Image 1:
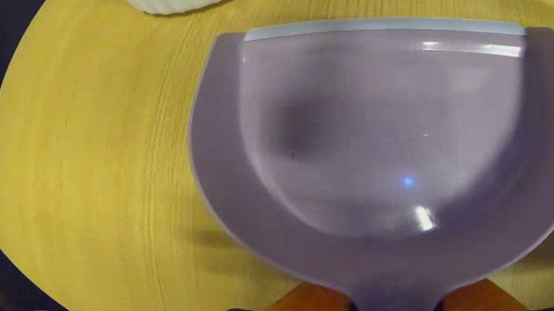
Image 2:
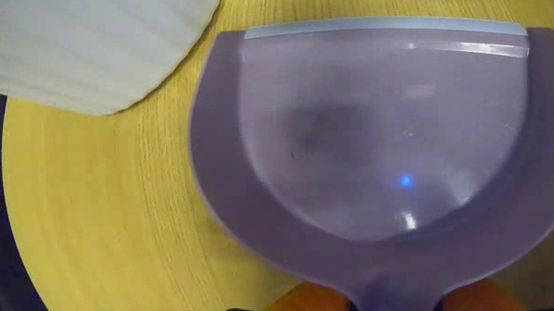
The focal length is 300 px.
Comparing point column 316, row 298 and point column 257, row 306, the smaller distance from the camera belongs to point column 316, row 298.
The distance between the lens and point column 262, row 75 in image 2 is 15.0 centimeters.
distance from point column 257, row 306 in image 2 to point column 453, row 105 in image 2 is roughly 16.4 centimeters
